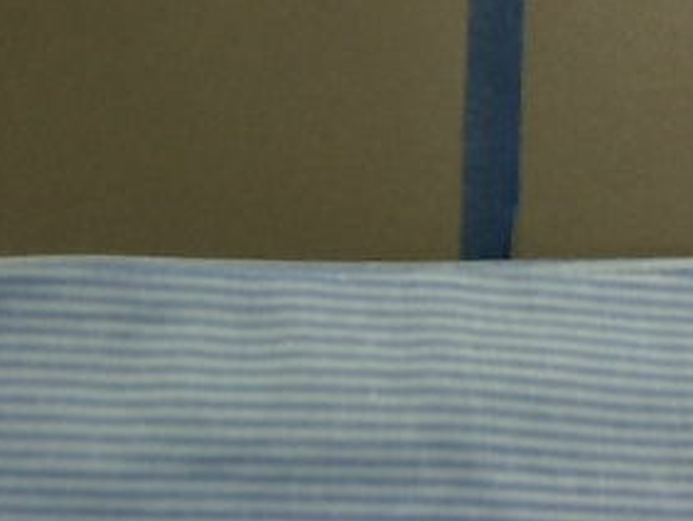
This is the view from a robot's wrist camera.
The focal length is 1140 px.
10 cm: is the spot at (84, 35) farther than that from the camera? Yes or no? yes
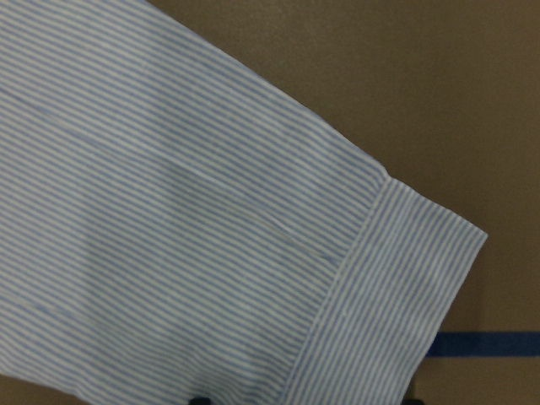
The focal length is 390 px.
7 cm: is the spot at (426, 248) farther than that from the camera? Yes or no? yes
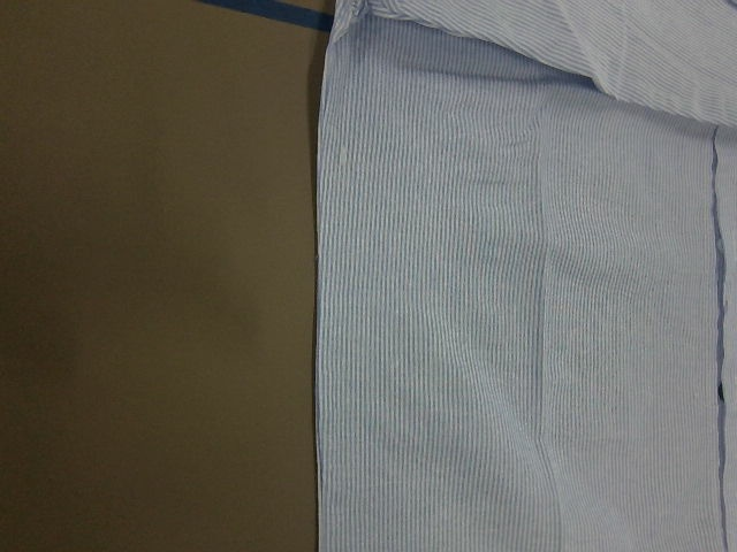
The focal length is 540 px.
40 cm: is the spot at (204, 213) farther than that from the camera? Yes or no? no
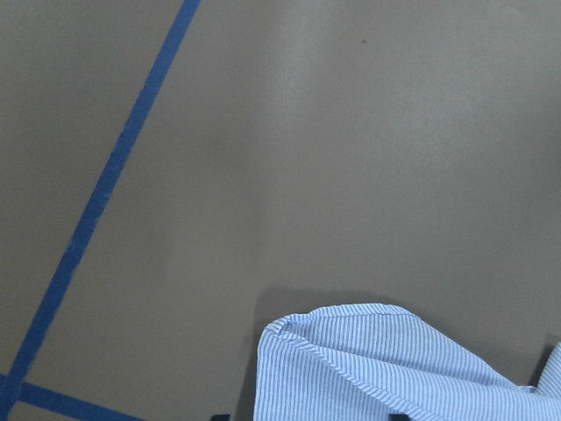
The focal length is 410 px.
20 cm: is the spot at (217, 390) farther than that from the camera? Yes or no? yes
